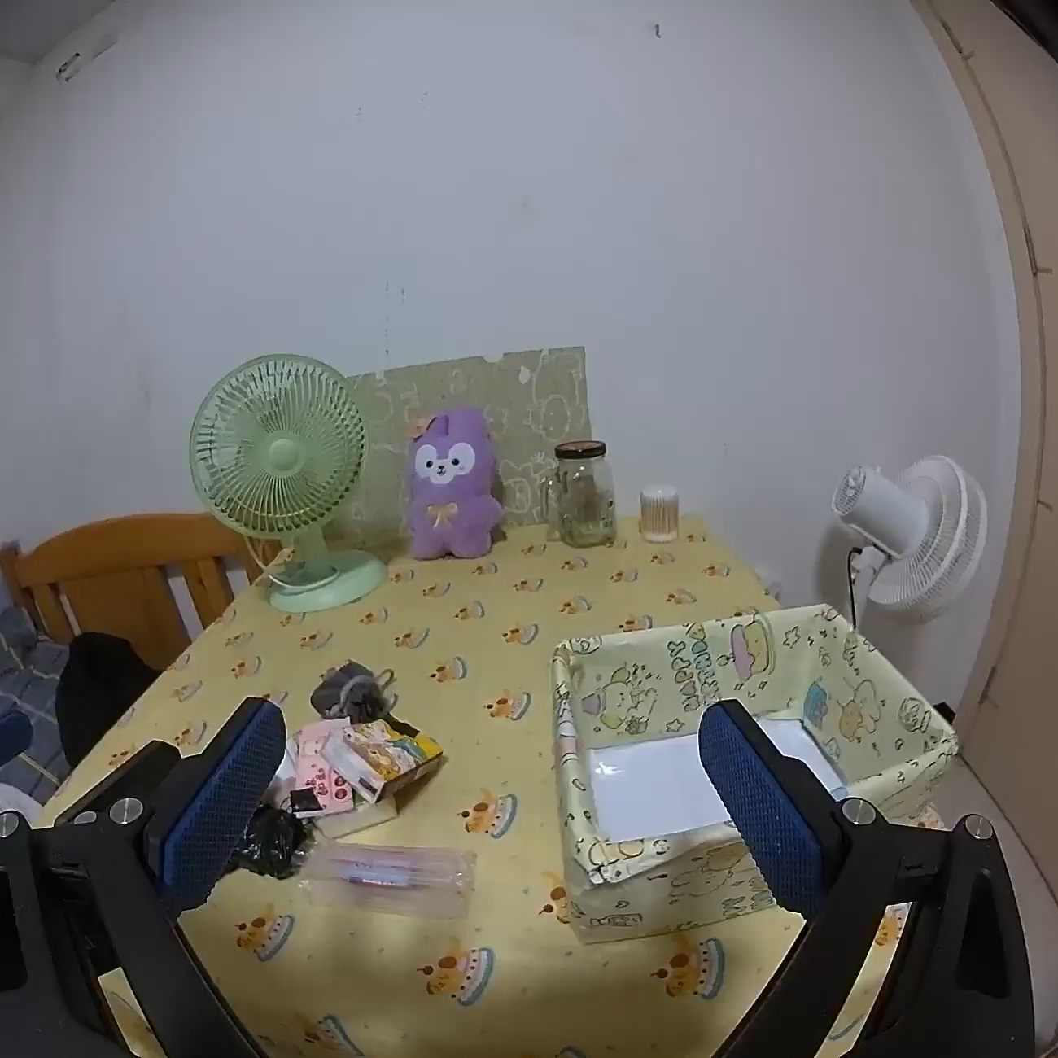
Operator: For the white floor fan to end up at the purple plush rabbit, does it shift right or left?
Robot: left
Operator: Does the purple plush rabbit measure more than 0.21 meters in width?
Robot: nope
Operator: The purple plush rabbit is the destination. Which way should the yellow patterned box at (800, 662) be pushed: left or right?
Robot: left
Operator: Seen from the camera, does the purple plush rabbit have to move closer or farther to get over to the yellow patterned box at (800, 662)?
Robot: closer
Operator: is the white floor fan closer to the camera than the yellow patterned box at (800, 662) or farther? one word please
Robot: farther
